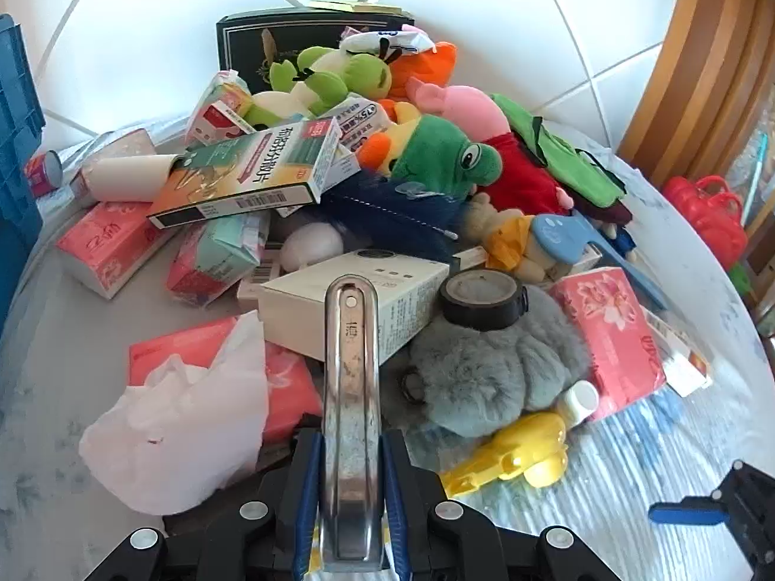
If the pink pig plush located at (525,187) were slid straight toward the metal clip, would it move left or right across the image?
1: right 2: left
2
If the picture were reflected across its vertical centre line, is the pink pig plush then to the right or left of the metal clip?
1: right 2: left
2
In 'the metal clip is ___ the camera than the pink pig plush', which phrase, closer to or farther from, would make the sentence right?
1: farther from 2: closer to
2
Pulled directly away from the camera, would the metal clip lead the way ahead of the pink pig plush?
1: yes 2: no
2
